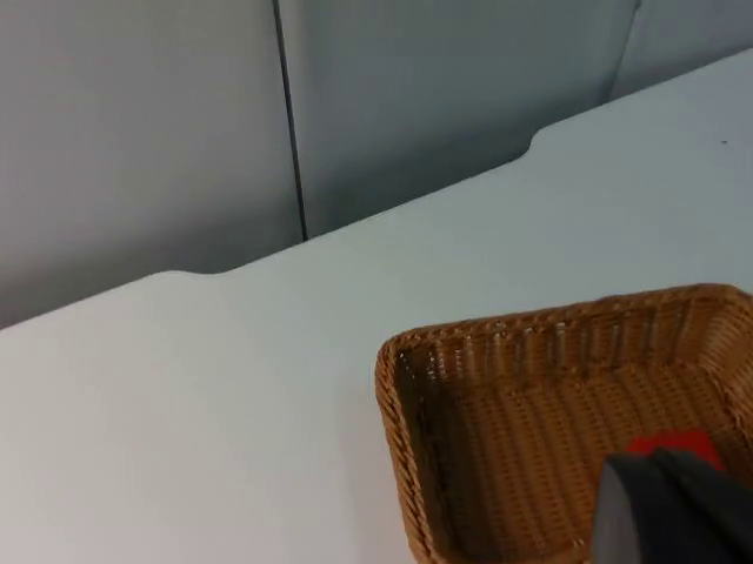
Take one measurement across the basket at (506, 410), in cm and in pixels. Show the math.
True span ≈ 15.0 cm
Edges: (558, 308), (591, 512)
Apparent span = √((591 - 558)² + (512 - 308)²) = 207 px
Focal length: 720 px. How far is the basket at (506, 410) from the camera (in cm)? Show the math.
Depth = focal length · true span / apparent span = 720 · 15.0 / 207 = 52.2 cm
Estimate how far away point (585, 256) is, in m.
0.68
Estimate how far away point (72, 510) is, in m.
0.53
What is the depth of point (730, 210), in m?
0.72
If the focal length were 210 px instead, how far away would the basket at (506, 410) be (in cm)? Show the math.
Depth = focal length · true span / apparent span = 210 · 15.0 / 207 = 15.2 cm
